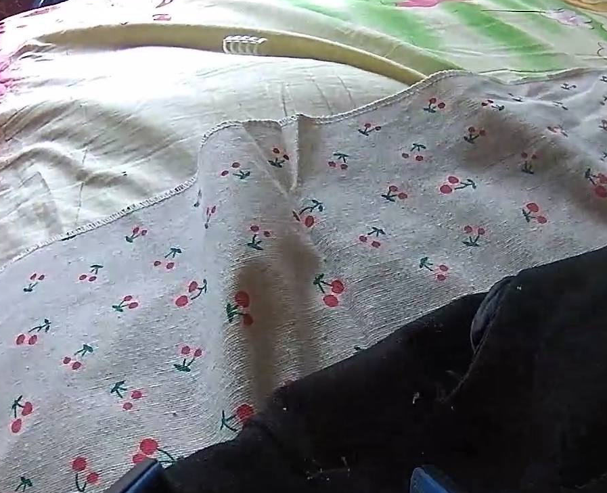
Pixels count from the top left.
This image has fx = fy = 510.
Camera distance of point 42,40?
Its depth is about 54.9 cm.
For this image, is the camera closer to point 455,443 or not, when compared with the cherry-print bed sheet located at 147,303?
Yes
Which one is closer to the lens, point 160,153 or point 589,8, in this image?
Looks like point 160,153.
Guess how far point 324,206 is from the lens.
Maybe 24.0 cm.
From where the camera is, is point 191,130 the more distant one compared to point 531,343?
Yes
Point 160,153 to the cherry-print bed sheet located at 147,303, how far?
Roughly 11.4 cm in a straight line.
